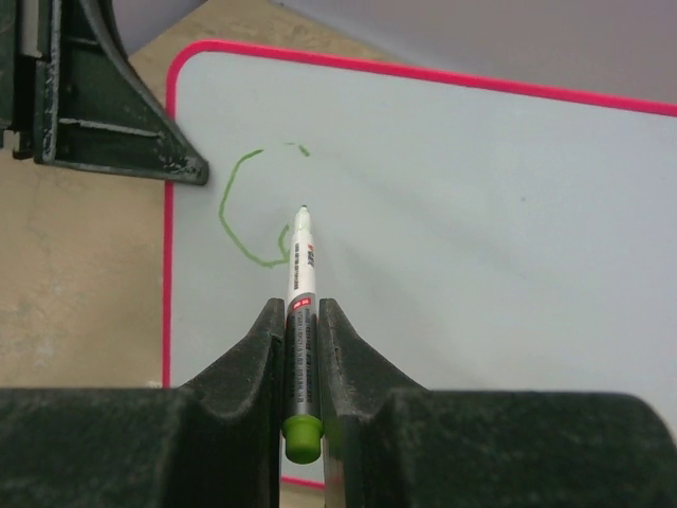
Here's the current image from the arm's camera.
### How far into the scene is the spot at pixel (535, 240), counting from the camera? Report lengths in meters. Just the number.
0.273

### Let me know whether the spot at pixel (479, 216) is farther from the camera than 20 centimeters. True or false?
true

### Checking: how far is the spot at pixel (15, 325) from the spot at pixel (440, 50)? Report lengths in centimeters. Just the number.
59.8

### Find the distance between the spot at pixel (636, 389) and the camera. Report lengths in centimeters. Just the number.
30.3

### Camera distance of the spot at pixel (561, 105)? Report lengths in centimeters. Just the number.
24.7

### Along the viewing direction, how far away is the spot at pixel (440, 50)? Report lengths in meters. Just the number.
0.629

